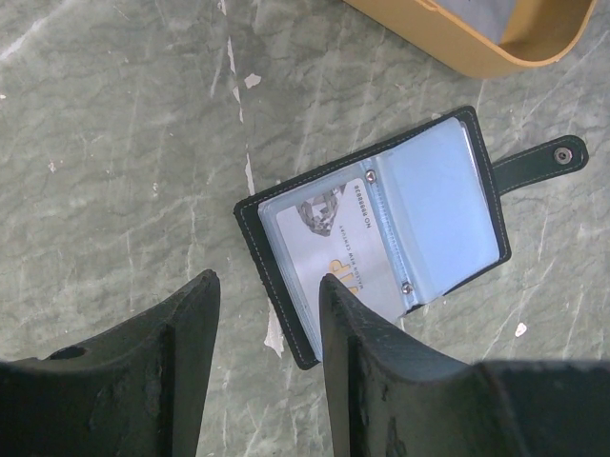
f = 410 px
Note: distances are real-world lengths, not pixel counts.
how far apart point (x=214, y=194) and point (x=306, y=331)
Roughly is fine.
4 inches
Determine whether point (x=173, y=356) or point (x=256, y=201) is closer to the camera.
point (x=173, y=356)
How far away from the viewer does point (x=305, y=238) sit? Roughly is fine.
9 inches
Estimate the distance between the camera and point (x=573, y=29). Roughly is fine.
9 inches
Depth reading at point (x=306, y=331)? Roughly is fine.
9 inches
